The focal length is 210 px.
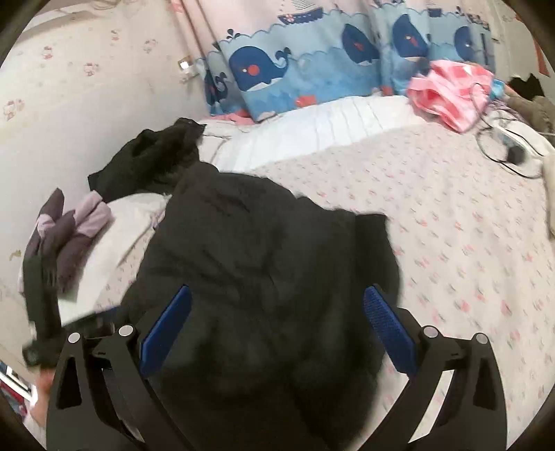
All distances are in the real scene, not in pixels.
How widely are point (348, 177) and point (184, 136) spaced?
0.646 m

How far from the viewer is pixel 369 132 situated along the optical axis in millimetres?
575

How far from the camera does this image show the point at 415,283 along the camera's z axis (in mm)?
223

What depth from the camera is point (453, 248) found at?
22.3cm

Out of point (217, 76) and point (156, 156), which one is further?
point (217, 76)

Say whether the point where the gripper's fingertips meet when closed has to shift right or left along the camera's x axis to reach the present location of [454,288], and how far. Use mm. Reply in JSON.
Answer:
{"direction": "right", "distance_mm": 221}

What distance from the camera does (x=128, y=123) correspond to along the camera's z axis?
89.9cm

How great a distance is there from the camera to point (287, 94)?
0.851 metres

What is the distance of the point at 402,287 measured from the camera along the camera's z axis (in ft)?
0.750

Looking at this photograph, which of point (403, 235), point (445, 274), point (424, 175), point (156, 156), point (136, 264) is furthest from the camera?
point (156, 156)

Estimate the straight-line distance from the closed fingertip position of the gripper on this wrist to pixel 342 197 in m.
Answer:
0.313

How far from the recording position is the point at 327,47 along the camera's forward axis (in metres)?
0.678

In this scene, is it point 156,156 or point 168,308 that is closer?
point 168,308

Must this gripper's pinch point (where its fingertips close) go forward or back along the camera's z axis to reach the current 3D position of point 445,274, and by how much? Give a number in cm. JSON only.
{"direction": "forward", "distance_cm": 7.7}

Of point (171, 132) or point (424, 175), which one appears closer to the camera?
point (424, 175)

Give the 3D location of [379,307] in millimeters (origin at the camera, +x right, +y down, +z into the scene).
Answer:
(50, 40, 90)

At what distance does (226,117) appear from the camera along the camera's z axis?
3.144 feet

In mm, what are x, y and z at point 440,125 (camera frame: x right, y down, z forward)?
(506, -309, 458)

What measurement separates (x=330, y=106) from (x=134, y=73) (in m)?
1.189

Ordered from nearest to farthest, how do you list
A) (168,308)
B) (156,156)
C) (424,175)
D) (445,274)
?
(168,308) < (445,274) < (424,175) < (156,156)

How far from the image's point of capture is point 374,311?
0.097 m

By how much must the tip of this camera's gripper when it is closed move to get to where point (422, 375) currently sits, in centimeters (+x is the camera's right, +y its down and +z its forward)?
(4.4, 1.0, -8.7)

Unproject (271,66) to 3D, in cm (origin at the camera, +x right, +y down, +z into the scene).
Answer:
(-2.1, -72.3, 77.2)

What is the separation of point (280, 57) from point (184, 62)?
59.0 cm

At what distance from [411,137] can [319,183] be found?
0.307 meters

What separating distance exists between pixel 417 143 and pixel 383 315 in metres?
0.538

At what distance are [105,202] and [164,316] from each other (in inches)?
33.63
